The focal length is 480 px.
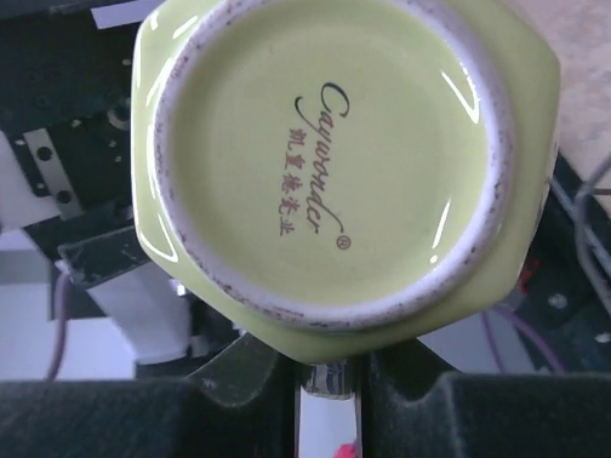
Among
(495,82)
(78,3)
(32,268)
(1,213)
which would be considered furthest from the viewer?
(32,268)

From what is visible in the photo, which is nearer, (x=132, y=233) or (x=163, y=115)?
(x=163, y=115)

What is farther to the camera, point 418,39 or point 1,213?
point 1,213

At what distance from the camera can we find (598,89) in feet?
1.277

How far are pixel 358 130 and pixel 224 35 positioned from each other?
0.082 ft

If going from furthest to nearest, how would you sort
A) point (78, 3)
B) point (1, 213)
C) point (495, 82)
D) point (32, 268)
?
point (32, 268) > point (1, 213) > point (78, 3) > point (495, 82)

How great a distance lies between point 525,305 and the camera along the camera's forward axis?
468 mm

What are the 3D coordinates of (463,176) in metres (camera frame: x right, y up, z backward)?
(0.026, 0.008, -0.076)

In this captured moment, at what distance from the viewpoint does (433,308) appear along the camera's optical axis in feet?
0.264

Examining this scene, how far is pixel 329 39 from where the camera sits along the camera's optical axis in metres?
0.075

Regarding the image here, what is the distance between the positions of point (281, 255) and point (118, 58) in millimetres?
147

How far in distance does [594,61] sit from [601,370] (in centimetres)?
26.3

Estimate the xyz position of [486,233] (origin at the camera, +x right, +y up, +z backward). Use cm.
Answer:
(2.9, -0.1, -7.4)

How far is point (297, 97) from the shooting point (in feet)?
0.253

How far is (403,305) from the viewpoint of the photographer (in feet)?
0.247

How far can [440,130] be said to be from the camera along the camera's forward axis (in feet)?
0.249

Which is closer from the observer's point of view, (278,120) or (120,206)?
(278,120)

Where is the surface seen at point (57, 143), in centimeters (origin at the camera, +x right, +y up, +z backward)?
(-10.0, 3.5, -19.8)

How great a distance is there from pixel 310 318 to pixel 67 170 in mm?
166

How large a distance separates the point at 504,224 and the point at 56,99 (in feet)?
0.589

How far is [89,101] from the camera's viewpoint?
0.635 feet

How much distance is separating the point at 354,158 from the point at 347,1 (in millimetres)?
24

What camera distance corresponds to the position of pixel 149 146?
7.7 centimetres
